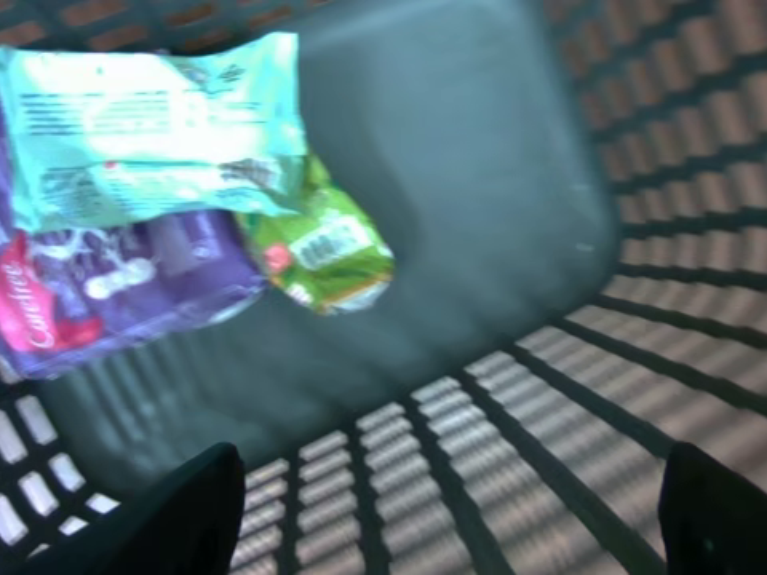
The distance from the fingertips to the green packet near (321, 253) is 0.200 metres.
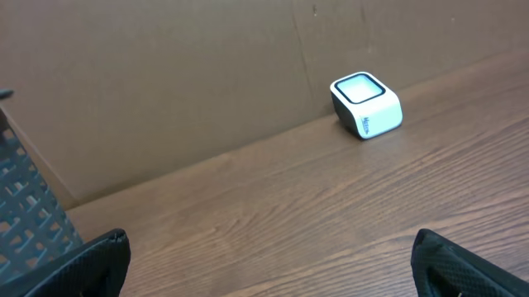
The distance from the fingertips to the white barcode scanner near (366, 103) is 0.442 metres.
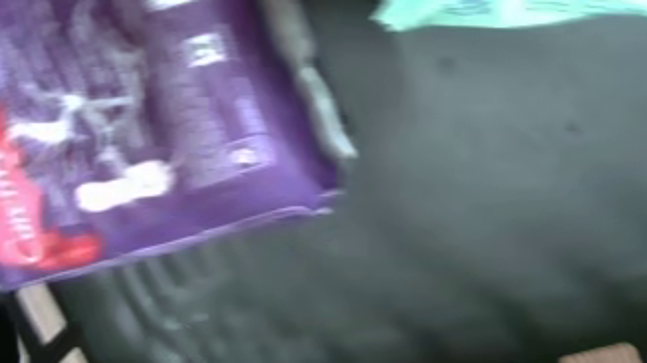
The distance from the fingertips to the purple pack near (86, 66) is 0.127 metres.
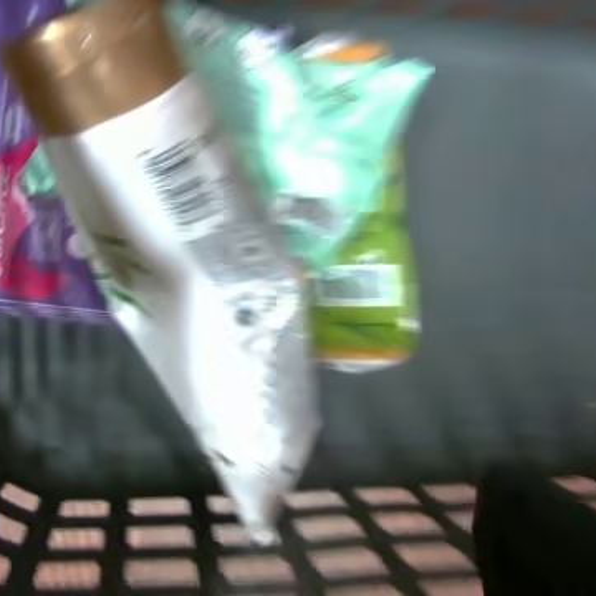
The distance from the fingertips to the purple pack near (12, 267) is 0.137 metres.
